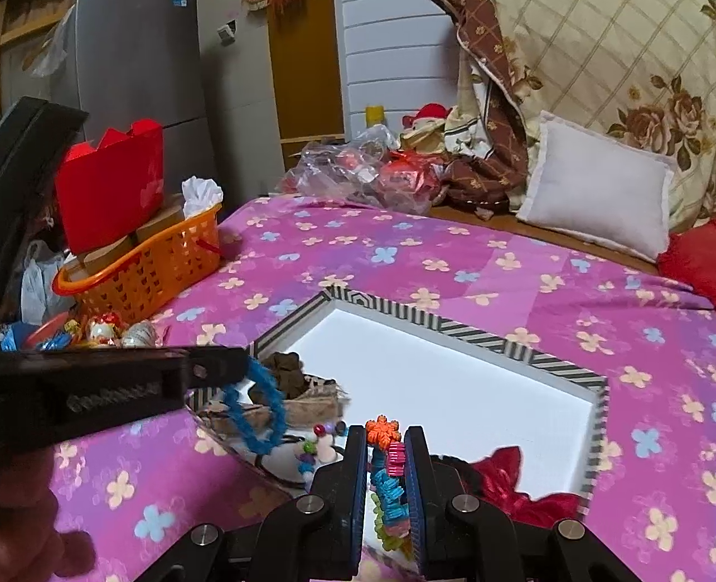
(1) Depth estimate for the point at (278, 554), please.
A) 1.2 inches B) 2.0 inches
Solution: B
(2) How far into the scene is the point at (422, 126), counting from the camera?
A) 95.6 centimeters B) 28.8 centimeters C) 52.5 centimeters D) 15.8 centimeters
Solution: A
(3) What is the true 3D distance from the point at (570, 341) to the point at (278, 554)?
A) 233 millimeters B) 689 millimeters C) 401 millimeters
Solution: C
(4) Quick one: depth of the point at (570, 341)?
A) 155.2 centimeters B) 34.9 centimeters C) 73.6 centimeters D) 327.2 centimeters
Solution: B
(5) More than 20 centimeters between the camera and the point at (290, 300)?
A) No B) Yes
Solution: B
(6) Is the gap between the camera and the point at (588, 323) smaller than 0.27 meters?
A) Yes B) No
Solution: B
